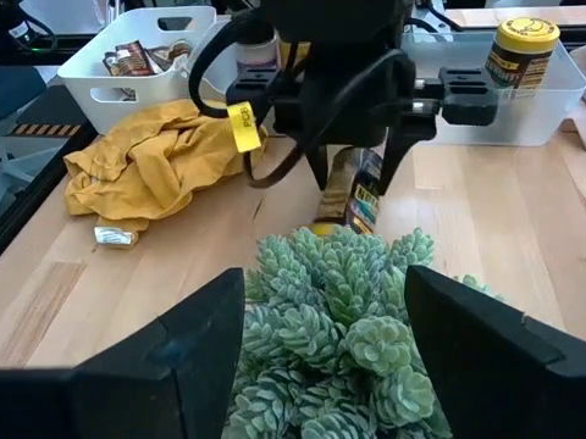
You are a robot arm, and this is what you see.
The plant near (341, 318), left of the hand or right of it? Right
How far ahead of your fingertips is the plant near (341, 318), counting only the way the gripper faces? 34 millimeters
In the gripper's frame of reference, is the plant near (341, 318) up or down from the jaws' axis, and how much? Down by 34 millimeters
